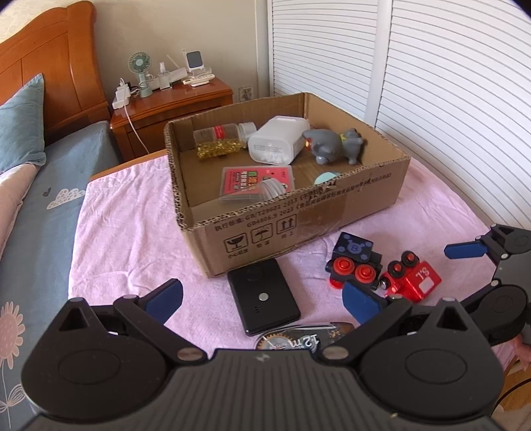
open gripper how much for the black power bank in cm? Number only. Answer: 5.0
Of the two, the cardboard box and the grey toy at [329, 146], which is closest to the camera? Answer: cardboard box
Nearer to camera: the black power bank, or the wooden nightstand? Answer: black power bank
